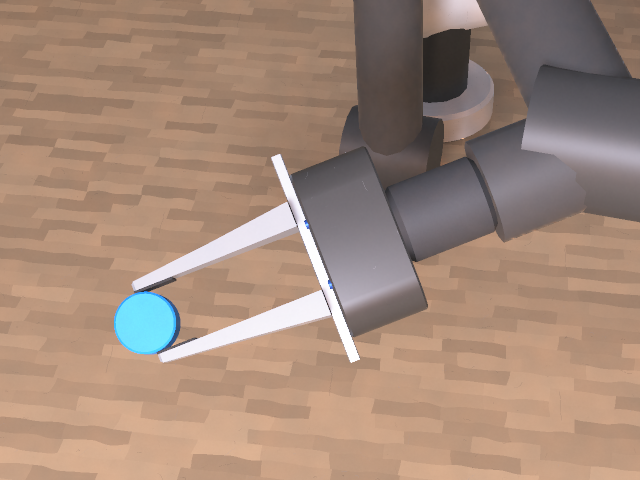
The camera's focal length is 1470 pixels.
Operator: How far does the point at column 634, row 190 lie from the point of view of this shot? Say it as you would aloud.
Robot: Seventy-six centimetres.
Operator: Is the separation between the point at column 412, row 94 and the camera under 210 centimetres? True or false?
Robot: True.
Operator: For this photo, is the cylinder @ column 147, row 323 or the point at column 602, row 16 closer to the camera?
Robot: The cylinder @ column 147, row 323.
Operator: closest to cam between the point at column 424, row 386 and the point at column 478, row 10?
Robot: The point at column 424, row 386.
